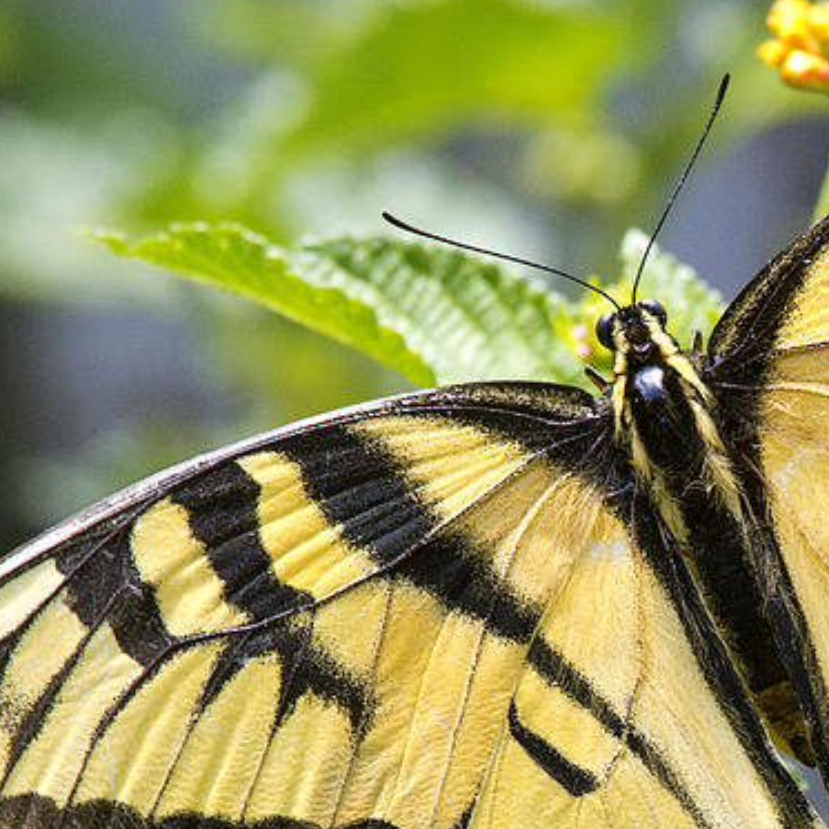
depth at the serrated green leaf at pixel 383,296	17.0 cm
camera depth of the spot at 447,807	17.5 cm
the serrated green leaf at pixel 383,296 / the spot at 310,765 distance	2.5 cm
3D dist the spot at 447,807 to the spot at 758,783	2.0 cm
